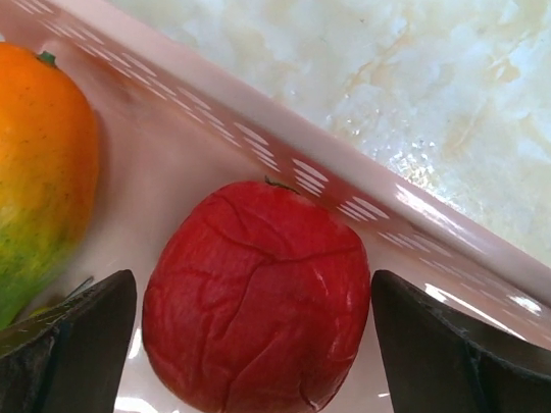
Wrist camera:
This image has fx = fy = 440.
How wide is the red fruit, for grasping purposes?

5.6 centimeters.

